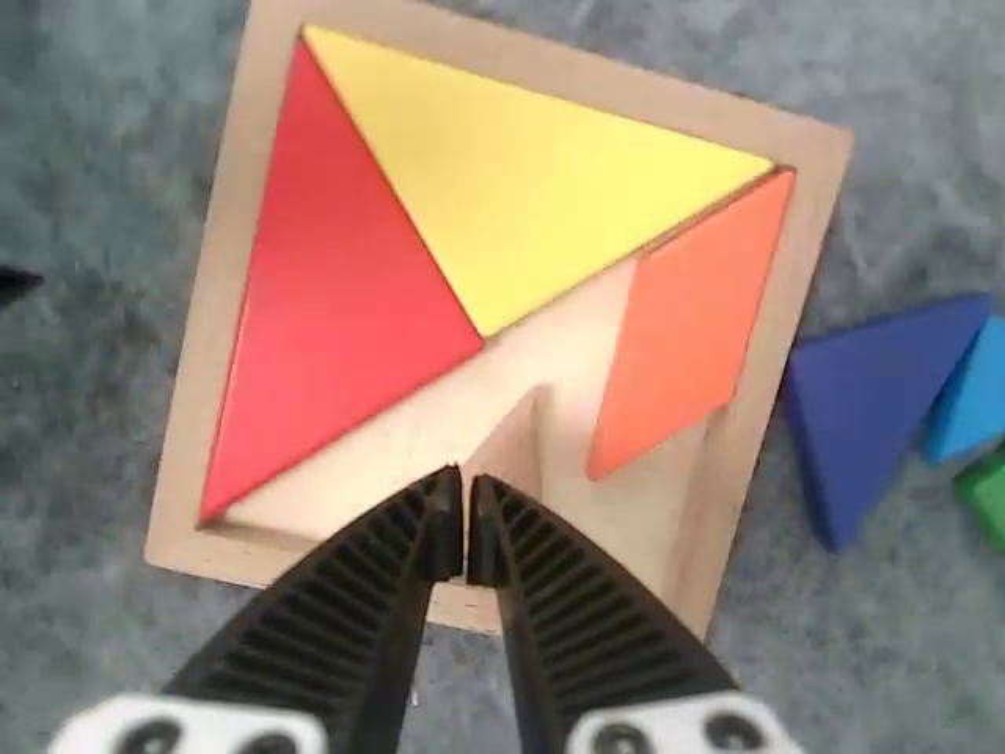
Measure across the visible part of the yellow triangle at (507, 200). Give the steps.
Real size ≈ 4.6 cm
Endpoints: (472, 320), (539, 93)
Apparent size = √((539 − 472)² + (320 − 93)²) = 237 px
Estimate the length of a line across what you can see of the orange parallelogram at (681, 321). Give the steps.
Real size ≈ 2.7 cm
Endpoints: (625, 306), (748, 340)
Apparent size = √((748 − 625)² + (340 − 306)²) = 128 px
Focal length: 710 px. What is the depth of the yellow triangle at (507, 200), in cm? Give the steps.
Depth = focal length × real size ÷ apparent size = 710 × 4.6 ÷ 237 = 13.8 cm
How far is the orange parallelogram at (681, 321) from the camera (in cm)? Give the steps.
Depth = focal length × real size ÷ apparent size = 710 × 2.7 ÷ 128 = 15.0 cm
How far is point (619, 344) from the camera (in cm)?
15.0
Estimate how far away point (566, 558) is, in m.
0.101
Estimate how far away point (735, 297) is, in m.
0.148
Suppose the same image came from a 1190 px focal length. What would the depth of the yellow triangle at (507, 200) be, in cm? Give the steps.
Depth = focal length × real size ÷ apparent size = 1190 × 4.6 ÷ 237 = 23.1 cm
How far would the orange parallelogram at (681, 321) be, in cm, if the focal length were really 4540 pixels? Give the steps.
Depth = focal length × real size ÷ apparent size = 4540 × 2.7 ÷ 128 = 95.8 cm
